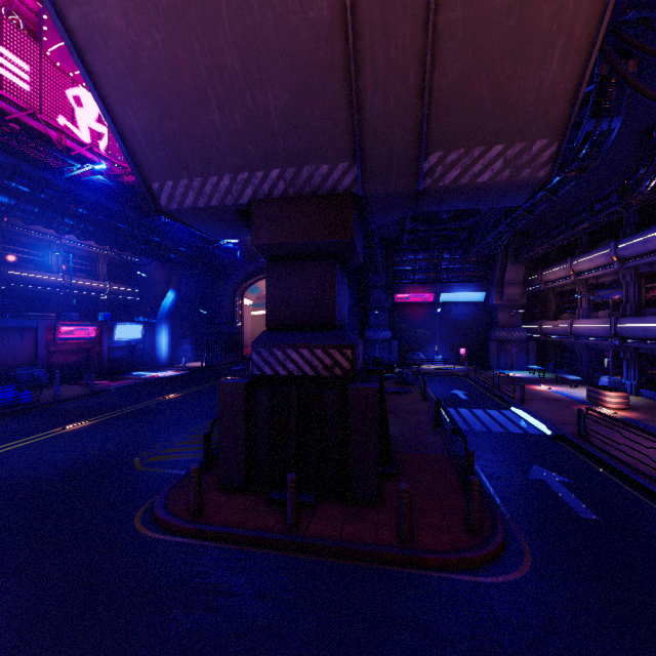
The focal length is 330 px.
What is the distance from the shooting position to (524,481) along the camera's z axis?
911 cm

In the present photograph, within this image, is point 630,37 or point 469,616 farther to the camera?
point 630,37

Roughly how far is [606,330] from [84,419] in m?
29.7

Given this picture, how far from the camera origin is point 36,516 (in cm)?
742

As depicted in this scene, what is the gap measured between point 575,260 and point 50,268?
145ft

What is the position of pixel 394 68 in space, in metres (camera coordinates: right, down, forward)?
(1.28, -5.04, 6.37)

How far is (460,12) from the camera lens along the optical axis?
571 cm

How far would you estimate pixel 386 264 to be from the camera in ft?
108

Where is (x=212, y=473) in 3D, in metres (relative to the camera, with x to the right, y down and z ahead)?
(-3.23, 4.06, 9.18)

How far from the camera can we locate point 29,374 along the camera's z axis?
21.5m

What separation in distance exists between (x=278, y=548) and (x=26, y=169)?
70.8 feet

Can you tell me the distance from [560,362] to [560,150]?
91.3 ft

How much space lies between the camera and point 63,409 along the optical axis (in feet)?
56.2

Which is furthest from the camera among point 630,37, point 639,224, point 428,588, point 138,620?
point 639,224

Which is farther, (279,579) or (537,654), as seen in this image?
(279,579)

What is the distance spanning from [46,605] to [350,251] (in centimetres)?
895

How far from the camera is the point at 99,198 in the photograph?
67.7 feet

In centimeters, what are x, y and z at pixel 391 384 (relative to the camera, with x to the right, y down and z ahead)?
(450, 406, 2341)

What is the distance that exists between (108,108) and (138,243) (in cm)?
2177

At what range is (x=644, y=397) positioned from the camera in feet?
62.4

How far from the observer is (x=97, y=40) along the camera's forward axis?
6.68 m

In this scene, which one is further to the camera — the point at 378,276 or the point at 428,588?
the point at 378,276

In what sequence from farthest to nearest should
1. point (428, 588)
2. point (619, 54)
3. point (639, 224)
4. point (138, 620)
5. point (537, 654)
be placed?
point (639, 224) > point (619, 54) > point (428, 588) > point (138, 620) > point (537, 654)
